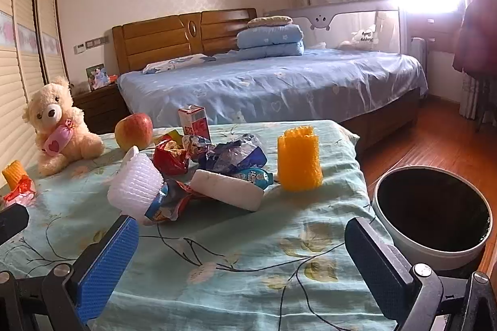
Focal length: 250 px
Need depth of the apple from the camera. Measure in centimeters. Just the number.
48.3

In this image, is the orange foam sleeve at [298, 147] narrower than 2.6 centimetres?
nope

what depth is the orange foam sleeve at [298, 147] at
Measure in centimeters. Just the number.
27.8

